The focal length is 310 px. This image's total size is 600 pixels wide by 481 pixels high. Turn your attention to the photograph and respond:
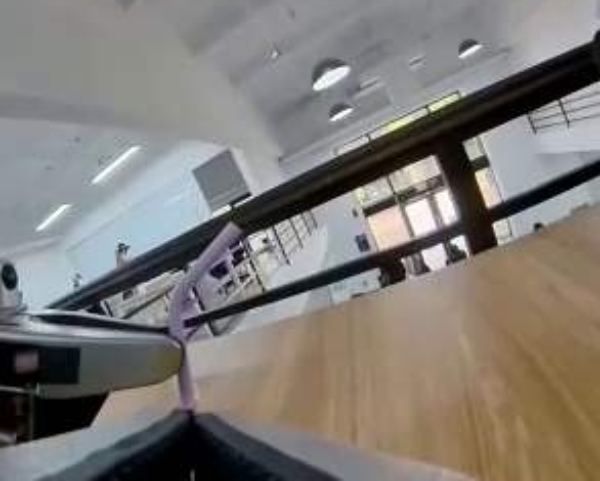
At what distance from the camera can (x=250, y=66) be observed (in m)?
4.904

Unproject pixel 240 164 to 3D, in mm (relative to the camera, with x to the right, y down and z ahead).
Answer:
(-974, -1322, 5294)

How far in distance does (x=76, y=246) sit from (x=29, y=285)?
3.783ft

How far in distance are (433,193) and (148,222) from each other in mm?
5809

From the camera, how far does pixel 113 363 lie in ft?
0.417

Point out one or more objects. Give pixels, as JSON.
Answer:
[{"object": "straw", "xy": [211, 252]}]

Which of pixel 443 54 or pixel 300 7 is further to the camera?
pixel 443 54

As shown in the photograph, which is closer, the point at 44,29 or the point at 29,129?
the point at 44,29

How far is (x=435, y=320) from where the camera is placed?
43.1cm

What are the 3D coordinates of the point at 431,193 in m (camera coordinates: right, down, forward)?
(2.810, -0.991, 6.896)

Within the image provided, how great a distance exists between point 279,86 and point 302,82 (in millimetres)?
443

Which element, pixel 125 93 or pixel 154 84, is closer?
pixel 125 93

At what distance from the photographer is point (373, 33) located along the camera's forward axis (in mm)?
5390

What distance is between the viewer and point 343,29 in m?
5.035

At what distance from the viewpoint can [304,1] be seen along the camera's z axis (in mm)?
4043

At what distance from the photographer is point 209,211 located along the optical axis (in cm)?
514.9

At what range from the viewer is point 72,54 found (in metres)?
1.725

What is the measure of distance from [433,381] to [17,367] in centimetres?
35.7
